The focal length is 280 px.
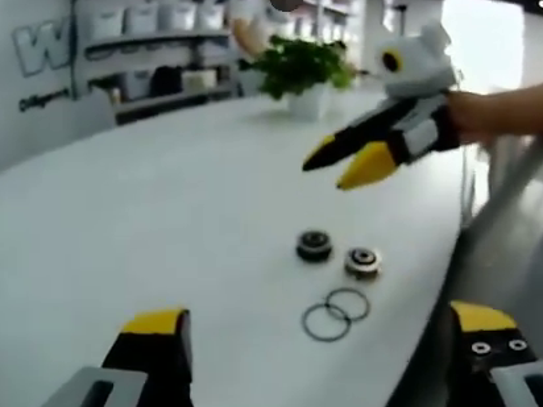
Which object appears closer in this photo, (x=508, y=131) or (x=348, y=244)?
(x=508, y=131)

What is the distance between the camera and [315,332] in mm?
235

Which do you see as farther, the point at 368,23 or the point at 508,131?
the point at 368,23

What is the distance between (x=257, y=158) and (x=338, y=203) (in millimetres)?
253

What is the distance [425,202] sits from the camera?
1.378 ft

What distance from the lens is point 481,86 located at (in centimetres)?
352.3

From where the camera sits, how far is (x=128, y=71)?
194.4 cm

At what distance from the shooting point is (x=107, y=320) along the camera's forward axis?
24.2 cm

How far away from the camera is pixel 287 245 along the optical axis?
0.351m

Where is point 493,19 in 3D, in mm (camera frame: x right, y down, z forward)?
(3672, -3126, 2851)

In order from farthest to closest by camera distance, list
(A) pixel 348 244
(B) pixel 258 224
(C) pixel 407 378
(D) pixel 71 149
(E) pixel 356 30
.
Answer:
(E) pixel 356 30, (D) pixel 71 149, (B) pixel 258 224, (A) pixel 348 244, (C) pixel 407 378

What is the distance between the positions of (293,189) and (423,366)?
0.353m

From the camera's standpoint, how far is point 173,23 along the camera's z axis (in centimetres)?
181.2

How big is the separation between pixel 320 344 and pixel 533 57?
17.967 feet

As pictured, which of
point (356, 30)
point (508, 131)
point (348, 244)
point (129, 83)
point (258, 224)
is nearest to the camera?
point (508, 131)

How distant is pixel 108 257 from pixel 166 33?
2143mm

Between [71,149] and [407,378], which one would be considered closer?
[407,378]

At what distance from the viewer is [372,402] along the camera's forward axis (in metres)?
0.167

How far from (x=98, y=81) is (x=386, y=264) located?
2.743 metres

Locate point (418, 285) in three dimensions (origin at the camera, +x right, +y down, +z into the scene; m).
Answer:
(0.157, 0.093, 0.268)

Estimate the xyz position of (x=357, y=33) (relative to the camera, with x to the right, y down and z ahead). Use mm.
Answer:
(1424, -2955, 4069)

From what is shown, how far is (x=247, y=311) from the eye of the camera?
26.1 cm

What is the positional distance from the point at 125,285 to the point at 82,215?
229mm
